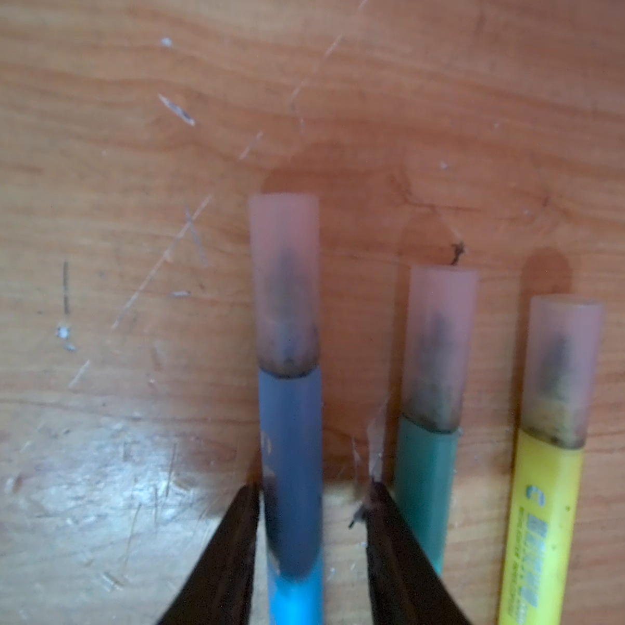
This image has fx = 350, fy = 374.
Gripper-view vertical move to the green pen at pixel 424,475 = up
the yellow pen at pixel 539,514 horizontal offset from tool tip (mm; positive means left) = -63
blue pen position in the image = 291,459
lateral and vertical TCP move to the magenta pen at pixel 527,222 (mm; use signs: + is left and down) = Not in the image
